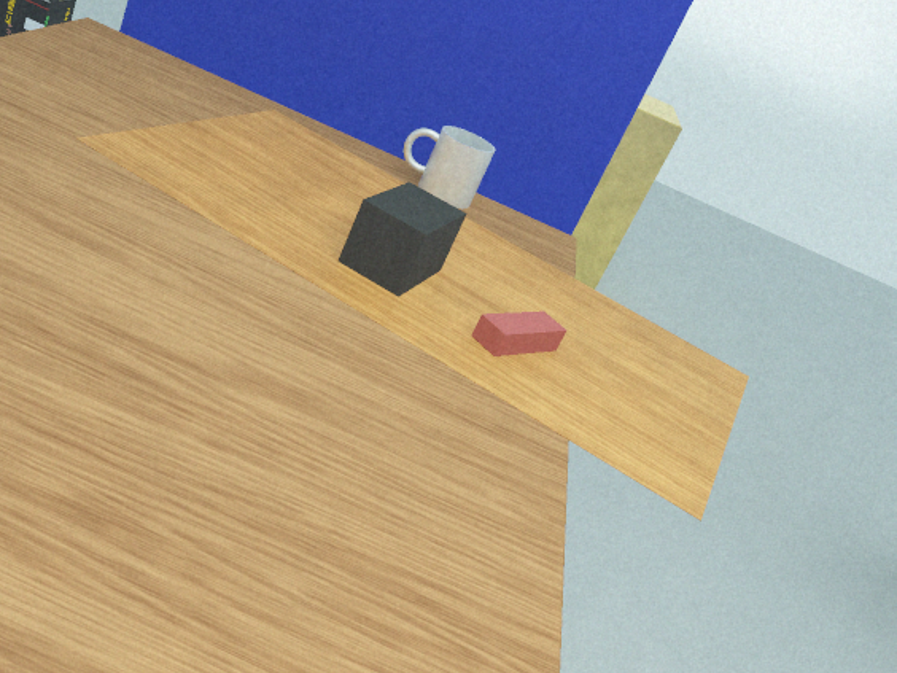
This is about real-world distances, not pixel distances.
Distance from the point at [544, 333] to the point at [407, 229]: 6.5 inches
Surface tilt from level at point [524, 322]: 0°
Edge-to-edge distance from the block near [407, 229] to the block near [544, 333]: 3.1 inches
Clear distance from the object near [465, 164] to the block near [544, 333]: 11.5 inches
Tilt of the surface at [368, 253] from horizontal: 90°
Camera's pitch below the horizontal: 25°
